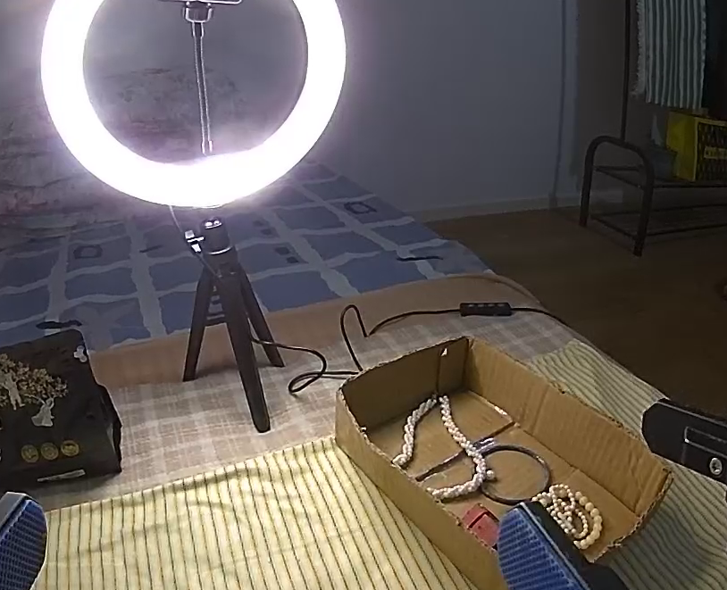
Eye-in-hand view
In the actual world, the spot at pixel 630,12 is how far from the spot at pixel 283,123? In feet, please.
6.0 feet.
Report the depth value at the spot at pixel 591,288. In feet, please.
5.3 feet.
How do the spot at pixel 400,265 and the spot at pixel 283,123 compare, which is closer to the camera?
The spot at pixel 283,123.
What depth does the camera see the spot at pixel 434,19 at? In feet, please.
5.9 feet.
